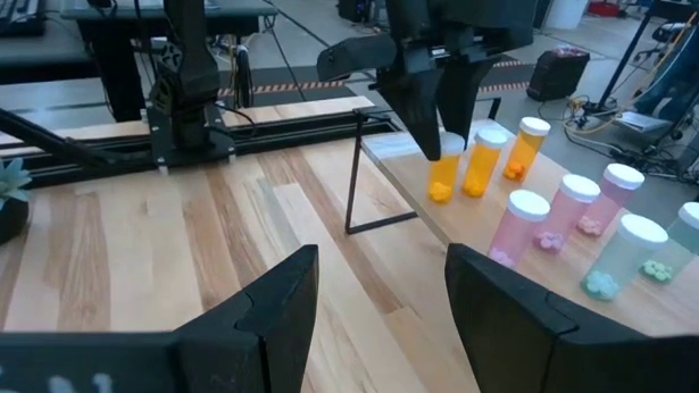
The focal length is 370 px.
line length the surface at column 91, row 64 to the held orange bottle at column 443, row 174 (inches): 34.1
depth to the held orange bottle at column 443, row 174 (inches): 12.6
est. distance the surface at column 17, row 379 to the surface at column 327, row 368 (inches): 13.9
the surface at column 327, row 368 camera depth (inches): 14.0
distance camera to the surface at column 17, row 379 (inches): 1.4
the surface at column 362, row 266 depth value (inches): 18.3
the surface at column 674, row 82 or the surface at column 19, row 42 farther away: surface at column 674, row 82
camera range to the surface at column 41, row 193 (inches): 20.4
